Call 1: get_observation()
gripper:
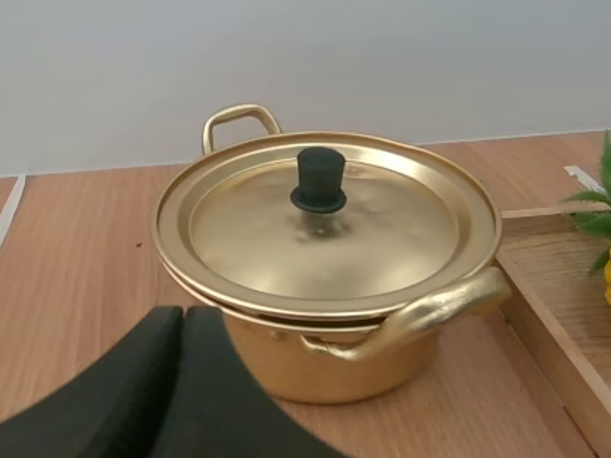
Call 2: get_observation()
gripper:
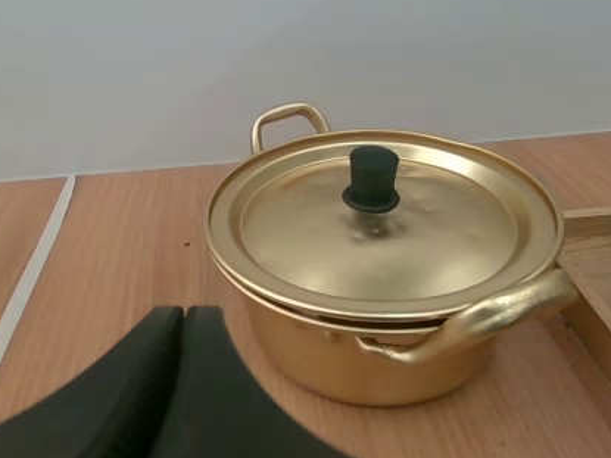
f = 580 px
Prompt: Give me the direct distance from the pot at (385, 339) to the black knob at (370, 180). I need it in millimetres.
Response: ~79 millimeters.

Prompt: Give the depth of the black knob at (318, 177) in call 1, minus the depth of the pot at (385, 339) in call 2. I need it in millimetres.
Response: 51 millimeters.

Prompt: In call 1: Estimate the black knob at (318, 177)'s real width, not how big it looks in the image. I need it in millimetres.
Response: ~21 millimeters.

